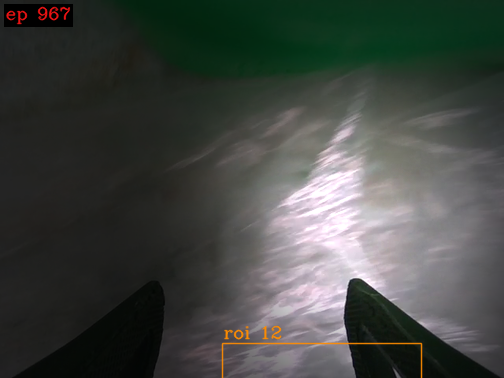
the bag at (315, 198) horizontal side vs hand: right
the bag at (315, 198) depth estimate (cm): 16
